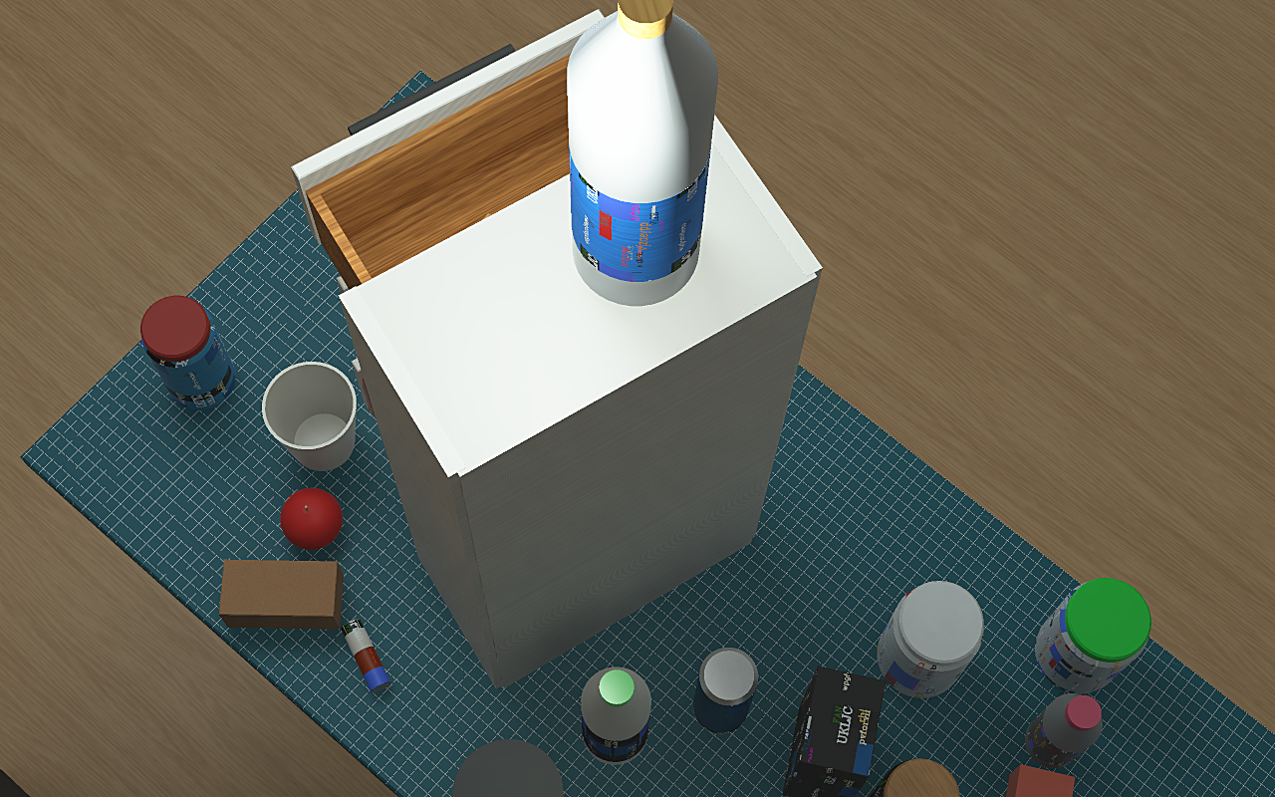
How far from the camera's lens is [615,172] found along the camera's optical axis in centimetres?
115.5

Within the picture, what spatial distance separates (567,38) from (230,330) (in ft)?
2.330

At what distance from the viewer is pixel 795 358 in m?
1.476

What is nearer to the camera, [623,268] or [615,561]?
[623,268]

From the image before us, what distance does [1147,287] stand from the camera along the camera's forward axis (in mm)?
2755

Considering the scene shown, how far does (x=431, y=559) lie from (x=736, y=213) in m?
0.560

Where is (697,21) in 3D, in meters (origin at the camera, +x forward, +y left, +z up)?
(2.899, -0.090, 0.562)

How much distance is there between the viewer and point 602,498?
1508mm

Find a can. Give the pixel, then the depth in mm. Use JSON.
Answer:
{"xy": [724, 689], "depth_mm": 1737}

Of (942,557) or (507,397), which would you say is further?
(942,557)

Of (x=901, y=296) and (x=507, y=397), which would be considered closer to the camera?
(x=507, y=397)

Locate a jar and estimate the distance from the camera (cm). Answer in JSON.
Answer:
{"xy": [187, 353], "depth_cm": 184.0}

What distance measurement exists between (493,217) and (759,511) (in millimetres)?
590

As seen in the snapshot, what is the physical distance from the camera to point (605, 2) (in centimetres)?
290.8

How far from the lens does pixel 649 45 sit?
3.511 feet

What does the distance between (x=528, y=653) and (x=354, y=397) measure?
11.76 inches

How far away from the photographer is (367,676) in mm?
1854

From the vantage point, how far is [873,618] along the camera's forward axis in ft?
6.239

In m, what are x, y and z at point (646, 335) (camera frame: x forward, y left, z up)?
(1.322, -0.006, 0.043)
